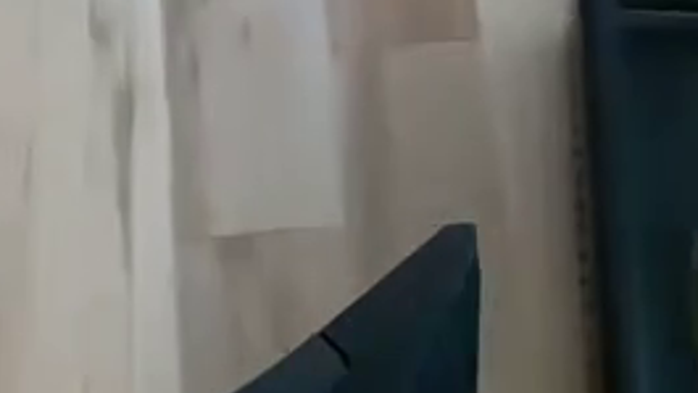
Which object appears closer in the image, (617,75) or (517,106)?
(617,75)

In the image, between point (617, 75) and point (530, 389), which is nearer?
point (617, 75)

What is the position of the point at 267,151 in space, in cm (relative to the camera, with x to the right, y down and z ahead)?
(-2.1, -1.3, 24.1)

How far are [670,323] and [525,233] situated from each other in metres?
0.049

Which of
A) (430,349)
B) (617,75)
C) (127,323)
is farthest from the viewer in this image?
(127,323)

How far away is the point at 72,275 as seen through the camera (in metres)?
0.232

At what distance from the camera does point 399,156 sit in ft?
0.797

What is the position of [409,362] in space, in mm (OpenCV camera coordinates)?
(5, 13, 70)

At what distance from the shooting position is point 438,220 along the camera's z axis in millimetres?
240

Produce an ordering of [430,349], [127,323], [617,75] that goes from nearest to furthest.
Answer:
[430,349] → [617,75] → [127,323]

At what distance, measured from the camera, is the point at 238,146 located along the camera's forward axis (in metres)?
0.241

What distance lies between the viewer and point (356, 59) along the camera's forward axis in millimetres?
248

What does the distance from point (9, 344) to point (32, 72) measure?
69 millimetres

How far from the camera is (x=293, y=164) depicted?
241 millimetres

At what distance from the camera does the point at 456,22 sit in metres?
0.252

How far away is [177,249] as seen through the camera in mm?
235

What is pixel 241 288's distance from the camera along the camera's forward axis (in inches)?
9.20

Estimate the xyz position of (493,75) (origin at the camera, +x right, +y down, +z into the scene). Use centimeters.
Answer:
(4.3, -3.6, 24.9)

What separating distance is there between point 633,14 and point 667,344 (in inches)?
3.85

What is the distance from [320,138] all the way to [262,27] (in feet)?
0.118

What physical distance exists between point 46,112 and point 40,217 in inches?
1.09

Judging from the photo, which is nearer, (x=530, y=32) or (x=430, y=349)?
(x=430, y=349)

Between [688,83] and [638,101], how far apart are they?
18mm
